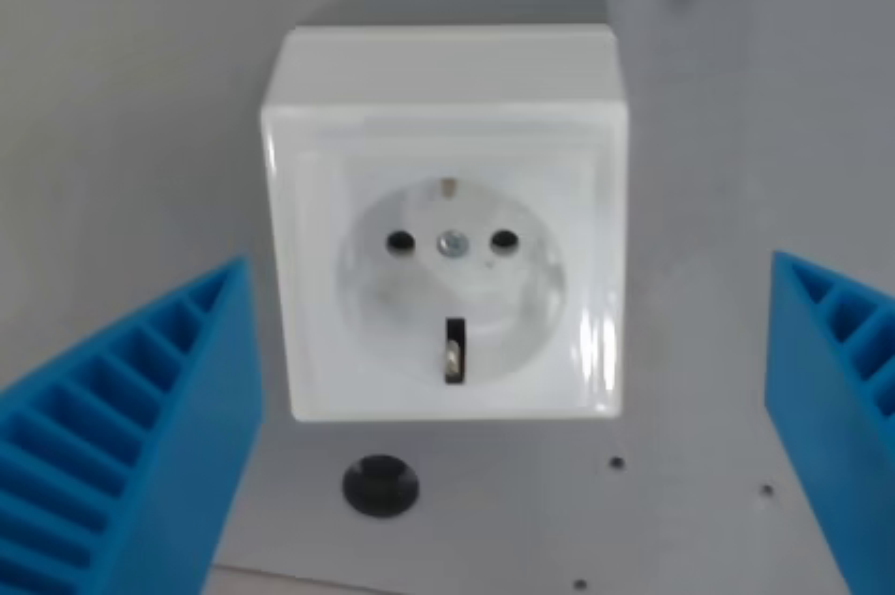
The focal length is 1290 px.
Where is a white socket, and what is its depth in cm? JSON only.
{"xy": [446, 161], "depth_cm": 21.7}
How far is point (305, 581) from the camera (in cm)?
31.7
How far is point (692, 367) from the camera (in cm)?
29.0
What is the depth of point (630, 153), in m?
0.267
